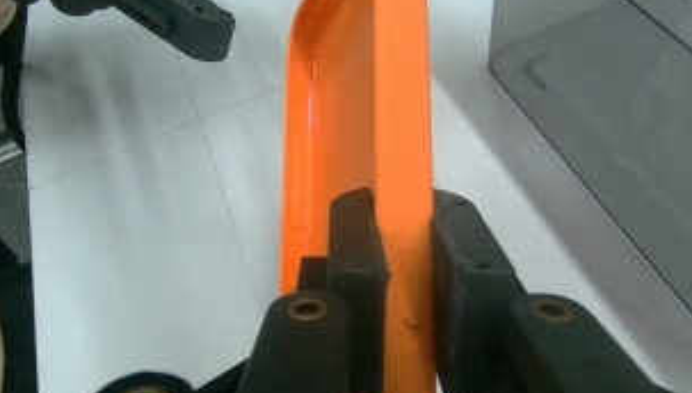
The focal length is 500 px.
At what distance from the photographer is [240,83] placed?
0.311 m

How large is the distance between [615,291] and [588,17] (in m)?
0.114

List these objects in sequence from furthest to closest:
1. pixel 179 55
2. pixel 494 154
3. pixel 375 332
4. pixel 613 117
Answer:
pixel 179 55, pixel 494 154, pixel 613 117, pixel 375 332

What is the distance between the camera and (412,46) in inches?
3.92

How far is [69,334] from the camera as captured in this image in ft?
0.784

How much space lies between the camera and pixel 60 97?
328 millimetres

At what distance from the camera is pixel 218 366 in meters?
0.221

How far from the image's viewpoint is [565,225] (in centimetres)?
23.0

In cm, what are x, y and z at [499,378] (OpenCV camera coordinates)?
(2.3, 2.8, 7.5)

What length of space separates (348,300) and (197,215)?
20.6 centimetres

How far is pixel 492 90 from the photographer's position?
0.278 m

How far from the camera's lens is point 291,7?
1.119 ft

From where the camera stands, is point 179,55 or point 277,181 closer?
point 277,181

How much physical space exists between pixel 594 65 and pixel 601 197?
6.9 centimetres

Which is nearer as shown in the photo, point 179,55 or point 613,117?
point 613,117

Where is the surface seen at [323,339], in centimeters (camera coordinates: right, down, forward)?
(-0.3, 1.8, 6.3)

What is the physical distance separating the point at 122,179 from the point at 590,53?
246 mm

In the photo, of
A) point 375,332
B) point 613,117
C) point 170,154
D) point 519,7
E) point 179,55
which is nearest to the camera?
point 375,332

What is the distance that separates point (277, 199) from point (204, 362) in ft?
0.288

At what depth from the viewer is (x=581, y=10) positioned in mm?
185

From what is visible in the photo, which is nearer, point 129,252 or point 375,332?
point 375,332

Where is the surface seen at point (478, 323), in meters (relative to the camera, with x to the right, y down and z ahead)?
(0.020, 0.019, 0.074)

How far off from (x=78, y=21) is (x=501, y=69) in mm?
301
